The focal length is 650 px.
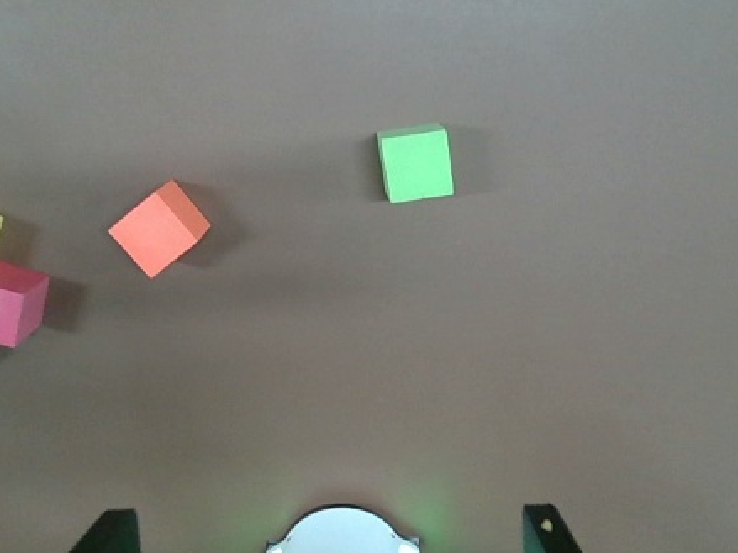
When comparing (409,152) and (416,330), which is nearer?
(409,152)

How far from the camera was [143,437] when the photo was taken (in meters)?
0.746

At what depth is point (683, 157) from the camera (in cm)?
64.9

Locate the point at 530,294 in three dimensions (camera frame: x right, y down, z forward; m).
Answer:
(0.173, 0.020, 0.695)

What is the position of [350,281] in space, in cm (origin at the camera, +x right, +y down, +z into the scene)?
(-1.9, 0.5, 68.8)

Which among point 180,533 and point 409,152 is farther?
point 180,533

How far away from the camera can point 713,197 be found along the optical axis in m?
0.662

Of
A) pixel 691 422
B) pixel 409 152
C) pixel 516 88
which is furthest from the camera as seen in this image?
pixel 691 422

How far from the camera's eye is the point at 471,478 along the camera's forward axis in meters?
0.769

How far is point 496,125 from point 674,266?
9.75 inches

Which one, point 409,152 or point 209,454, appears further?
point 209,454

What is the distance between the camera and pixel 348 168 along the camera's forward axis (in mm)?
650

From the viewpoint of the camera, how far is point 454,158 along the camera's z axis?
647 millimetres

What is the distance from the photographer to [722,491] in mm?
781

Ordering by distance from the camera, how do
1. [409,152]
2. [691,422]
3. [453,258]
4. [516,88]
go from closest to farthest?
[409,152] < [516,88] < [453,258] < [691,422]

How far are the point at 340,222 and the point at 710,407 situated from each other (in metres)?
0.477

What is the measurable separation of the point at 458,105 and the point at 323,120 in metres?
0.131

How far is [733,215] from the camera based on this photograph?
0.669 meters

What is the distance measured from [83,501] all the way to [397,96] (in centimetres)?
59.4

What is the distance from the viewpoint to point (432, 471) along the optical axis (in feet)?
2.510

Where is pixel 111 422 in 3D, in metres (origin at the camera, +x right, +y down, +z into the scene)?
(-0.292, 0.166, 0.739)

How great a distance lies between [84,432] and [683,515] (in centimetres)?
72.3

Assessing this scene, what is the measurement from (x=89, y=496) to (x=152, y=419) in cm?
13.5
